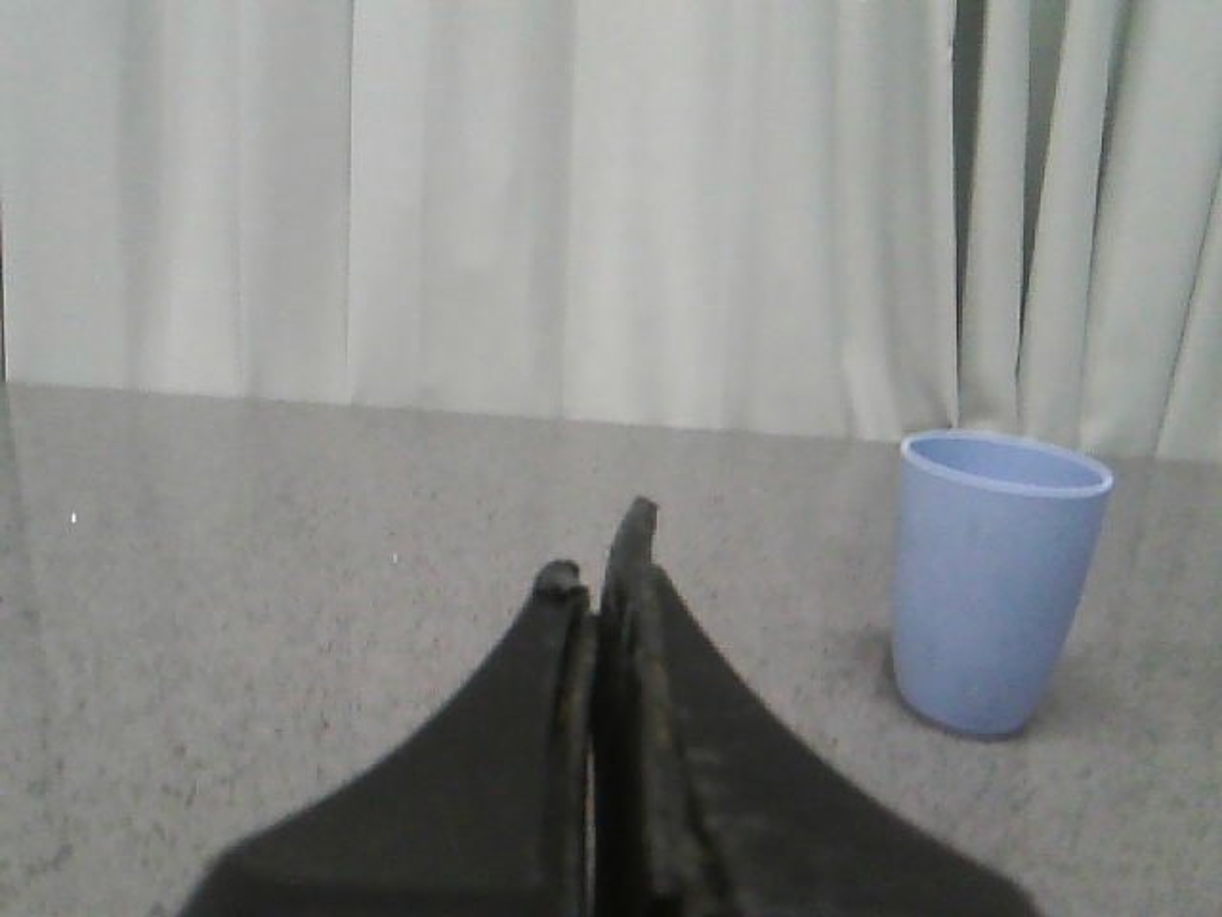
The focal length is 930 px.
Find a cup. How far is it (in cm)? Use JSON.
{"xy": [991, 579], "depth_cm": 35.3}
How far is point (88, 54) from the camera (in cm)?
72.6
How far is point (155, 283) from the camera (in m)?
0.77
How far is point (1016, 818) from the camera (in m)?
0.33
